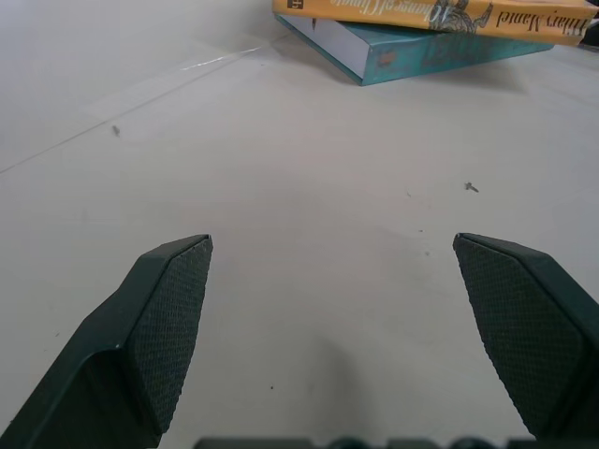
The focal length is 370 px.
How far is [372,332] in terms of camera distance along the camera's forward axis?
13.7cm

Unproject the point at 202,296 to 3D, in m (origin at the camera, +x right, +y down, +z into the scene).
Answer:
(-0.025, 0.019, 0.097)

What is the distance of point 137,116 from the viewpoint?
22.8 cm

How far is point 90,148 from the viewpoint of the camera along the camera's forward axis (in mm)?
204

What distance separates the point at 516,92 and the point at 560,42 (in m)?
0.055

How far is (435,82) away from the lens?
29.5 centimetres

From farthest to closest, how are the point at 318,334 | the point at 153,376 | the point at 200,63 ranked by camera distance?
the point at 200,63 → the point at 318,334 → the point at 153,376

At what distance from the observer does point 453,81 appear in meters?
0.299

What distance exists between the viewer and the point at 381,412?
0.390 ft

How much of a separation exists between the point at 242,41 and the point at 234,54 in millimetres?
27

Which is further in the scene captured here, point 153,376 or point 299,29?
point 299,29

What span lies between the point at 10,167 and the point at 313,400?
7.41 inches

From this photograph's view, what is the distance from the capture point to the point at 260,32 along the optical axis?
1.090 feet

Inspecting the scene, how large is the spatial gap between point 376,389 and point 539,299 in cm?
7.2

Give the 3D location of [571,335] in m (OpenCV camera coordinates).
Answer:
(0.045, 0.018, 0.060)

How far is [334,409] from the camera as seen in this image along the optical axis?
0.119 m

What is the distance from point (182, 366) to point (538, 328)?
2.81 inches

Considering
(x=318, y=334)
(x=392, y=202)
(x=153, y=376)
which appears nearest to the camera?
(x=153, y=376)

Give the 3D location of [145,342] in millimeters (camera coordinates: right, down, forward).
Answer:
(-26, 20, 63)

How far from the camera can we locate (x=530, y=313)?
70mm

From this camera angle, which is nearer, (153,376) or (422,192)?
(153,376)

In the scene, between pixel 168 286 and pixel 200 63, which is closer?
pixel 168 286

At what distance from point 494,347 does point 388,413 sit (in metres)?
0.051
